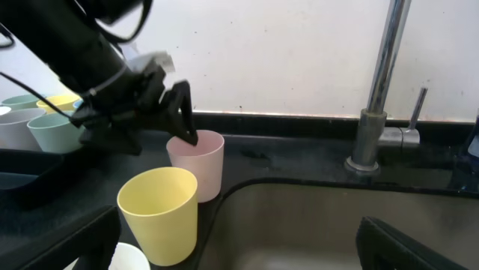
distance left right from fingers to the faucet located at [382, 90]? 20.3 cm right
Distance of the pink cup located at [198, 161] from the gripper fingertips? 20.4 cm
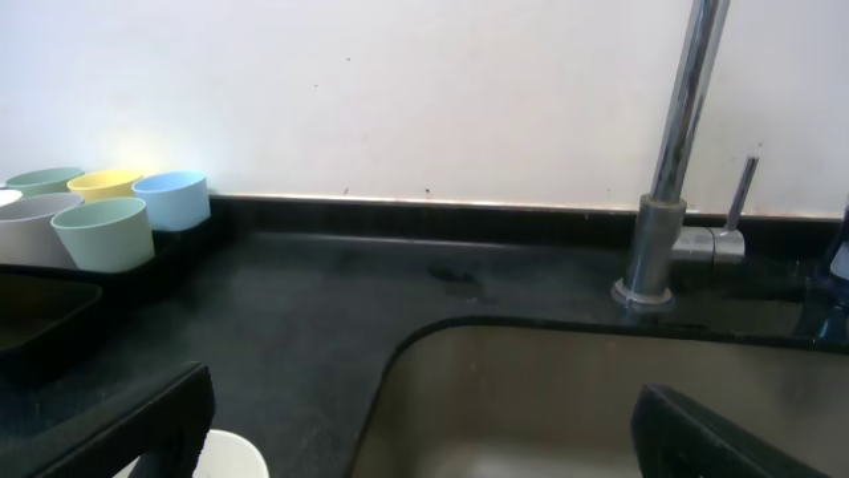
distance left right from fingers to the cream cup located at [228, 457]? 7.9 cm left
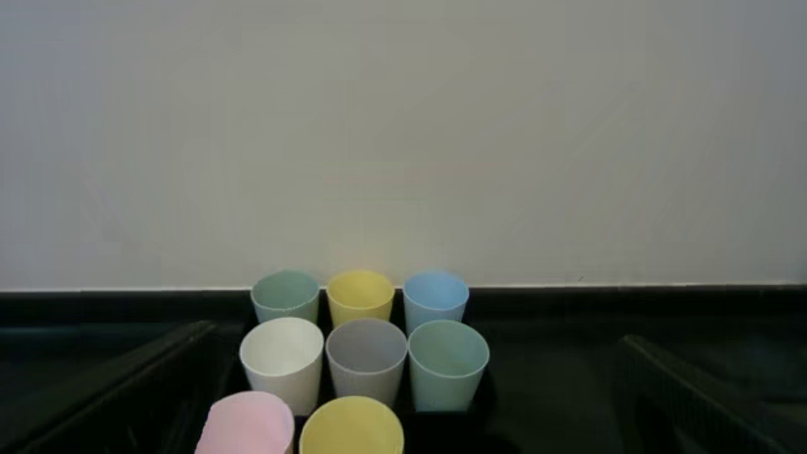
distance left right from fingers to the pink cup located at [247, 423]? 12.2 cm left
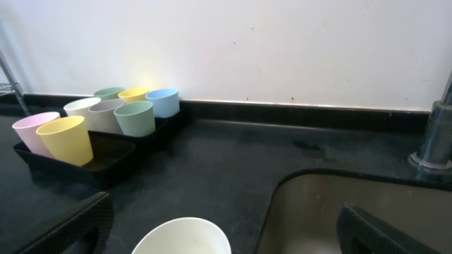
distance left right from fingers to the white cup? 3.6 cm left
